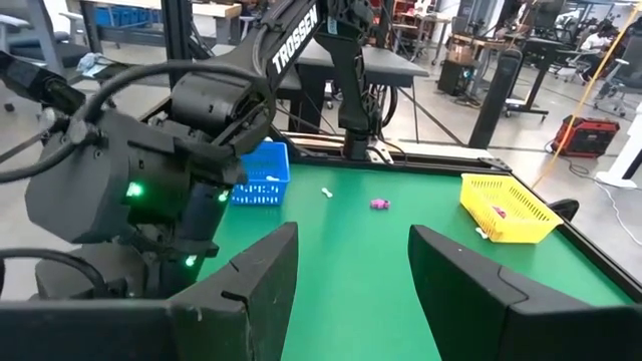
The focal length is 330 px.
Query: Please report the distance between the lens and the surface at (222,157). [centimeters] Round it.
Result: About 24 centimeters.
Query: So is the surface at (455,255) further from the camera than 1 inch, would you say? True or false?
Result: True.
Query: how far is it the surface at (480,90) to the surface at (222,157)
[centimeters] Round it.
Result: About 497 centimeters.
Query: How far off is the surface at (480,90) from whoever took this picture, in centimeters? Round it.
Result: About 450 centimeters.
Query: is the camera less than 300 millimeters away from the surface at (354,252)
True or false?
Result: False.
